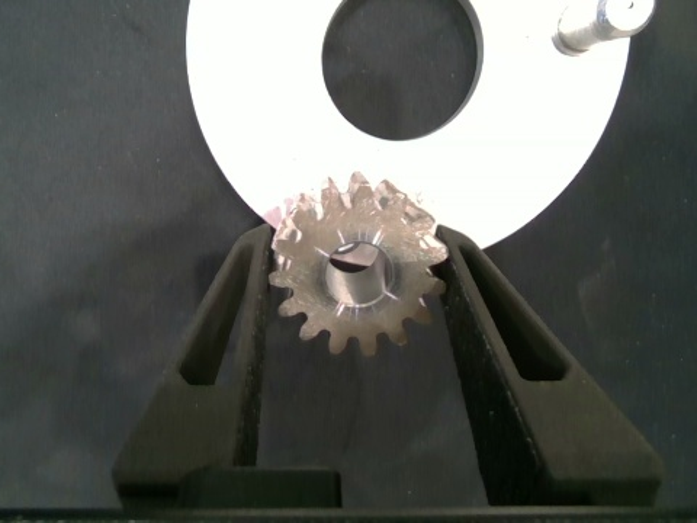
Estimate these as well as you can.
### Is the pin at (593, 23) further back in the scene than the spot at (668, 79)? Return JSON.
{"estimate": false}

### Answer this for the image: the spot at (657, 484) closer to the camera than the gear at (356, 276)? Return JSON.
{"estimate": true}

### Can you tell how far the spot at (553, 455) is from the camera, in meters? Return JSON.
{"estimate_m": 0.067}

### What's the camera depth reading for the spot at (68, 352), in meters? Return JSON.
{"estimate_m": 0.182}

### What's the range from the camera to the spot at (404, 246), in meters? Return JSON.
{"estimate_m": 0.106}

